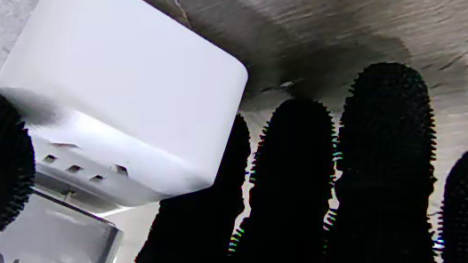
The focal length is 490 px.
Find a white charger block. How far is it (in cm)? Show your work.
Position in the image: (123, 88)
Opposite edges: (16, 43), (221, 156)
Apparent span = sqrt((221 - 16)^2 + (156 - 43)^2) = 234 px
Real span: about 4.1 cm
Distance from the camera = focal length * real span / apparent span = 490 * 4.1 / 234 = 8.6 cm
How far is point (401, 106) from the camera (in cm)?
8.7
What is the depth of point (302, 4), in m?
0.092
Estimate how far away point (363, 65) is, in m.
0.108
